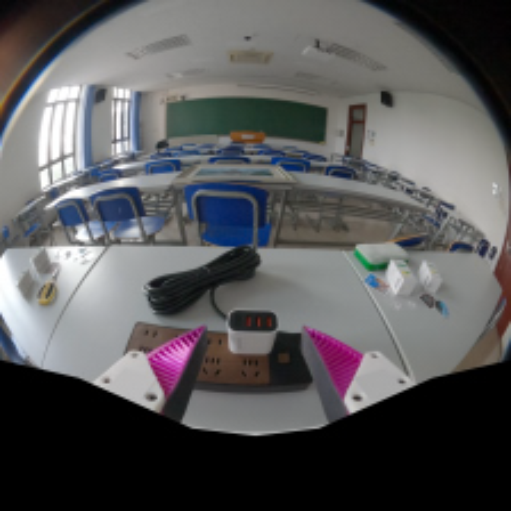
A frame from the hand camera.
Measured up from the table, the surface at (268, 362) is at 3 cm.
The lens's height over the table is 24 cm.
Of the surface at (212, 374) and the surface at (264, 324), the surface at (212, 374) is lower.
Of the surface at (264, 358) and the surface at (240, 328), the surface at (264, 358) is lower.
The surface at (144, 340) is 3 cm above the table.
